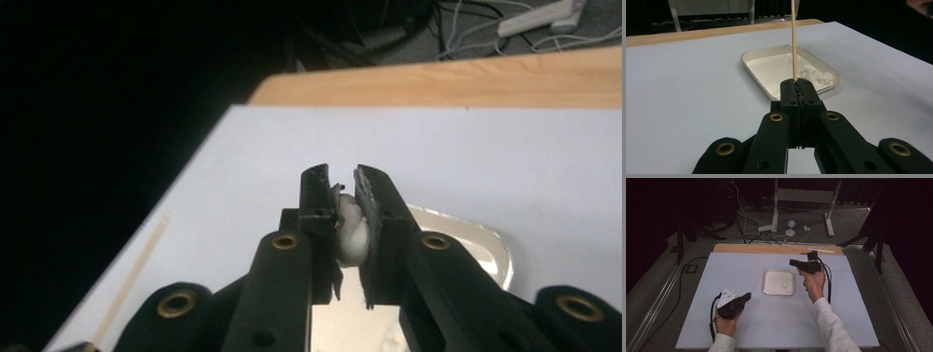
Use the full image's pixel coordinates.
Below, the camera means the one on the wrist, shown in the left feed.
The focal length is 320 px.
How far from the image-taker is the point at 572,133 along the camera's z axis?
249mm

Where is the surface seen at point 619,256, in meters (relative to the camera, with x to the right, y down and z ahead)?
(0.188, 0.049, 0.193)

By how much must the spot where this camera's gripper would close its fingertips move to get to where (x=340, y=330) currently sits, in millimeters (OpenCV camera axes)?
(15, 114, 135)

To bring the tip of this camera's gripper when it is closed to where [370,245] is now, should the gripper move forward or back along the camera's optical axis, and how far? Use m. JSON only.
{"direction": "back", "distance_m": 0.027}

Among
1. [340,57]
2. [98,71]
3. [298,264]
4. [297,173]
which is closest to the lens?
[298,264]

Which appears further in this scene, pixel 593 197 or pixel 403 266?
pixel 593 197

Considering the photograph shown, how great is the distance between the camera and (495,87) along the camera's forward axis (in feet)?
1.103

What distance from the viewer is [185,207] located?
18.10 inches

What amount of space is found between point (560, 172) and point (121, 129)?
35.36 inches

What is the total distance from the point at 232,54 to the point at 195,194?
2.701 ft

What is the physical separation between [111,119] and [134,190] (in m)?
0.188

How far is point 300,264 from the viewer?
65 mm

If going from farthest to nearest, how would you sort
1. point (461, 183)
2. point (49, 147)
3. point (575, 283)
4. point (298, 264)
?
point (49, 147) > point (461, 183) > point (575, 283) > point (298, 264)

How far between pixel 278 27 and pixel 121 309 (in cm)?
130.9

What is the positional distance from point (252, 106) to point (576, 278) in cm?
46.6

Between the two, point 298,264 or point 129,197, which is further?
point 129,197

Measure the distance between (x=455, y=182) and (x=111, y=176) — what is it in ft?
2.679

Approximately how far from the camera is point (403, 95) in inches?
15.74

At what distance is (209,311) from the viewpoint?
57 millimetres

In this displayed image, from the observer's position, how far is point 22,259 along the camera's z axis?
0.659m

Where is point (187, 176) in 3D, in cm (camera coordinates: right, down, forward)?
(-19.7, 0.2, 50.9)

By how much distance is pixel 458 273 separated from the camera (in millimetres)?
62

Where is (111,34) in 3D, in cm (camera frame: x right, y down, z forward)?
(-50.6, -36.1, 80.7)

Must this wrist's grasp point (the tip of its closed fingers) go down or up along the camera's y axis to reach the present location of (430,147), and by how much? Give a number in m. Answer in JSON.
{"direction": "up", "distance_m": 0.034}

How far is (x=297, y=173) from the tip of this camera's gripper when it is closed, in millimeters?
271

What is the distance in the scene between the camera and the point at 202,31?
40.63 inches
